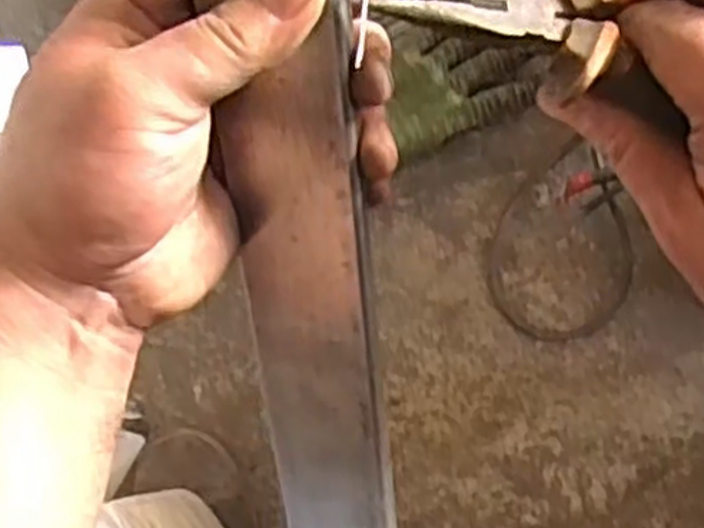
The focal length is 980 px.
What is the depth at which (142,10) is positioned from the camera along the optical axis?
1.007 feet

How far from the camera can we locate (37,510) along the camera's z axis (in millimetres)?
308

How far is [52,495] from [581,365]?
0.584 meters

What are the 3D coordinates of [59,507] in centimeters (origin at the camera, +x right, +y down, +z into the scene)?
(-9.4, 7.8, 31.4)

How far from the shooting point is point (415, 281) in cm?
84.1

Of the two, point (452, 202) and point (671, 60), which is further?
point (452, 202)

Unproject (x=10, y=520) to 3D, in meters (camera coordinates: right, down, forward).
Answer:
(-0.106, 0.079, 0.302)

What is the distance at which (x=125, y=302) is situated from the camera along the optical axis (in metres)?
0.313

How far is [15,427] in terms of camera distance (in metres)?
0.300

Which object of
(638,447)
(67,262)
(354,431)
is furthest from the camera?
(638,447)

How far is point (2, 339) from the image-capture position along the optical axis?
0.962 feet

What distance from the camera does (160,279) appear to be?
0.315m

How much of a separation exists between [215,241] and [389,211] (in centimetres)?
51.9

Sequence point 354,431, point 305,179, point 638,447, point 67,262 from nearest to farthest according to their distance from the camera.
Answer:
1. point 67,262
2. point 305,179
3. point 354,431
4. point 638,447

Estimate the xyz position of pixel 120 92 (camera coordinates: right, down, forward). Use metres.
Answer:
(-0.065, -0.048, 0.277)

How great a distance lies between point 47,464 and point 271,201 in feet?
0.379

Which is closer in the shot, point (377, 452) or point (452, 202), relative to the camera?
point (377, 452)

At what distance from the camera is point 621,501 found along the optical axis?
80.4 cm

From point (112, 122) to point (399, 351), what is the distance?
582 millimetres

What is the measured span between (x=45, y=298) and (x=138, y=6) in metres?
0.095

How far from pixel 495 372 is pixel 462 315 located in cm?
5.5

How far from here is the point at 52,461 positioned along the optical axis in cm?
31.0
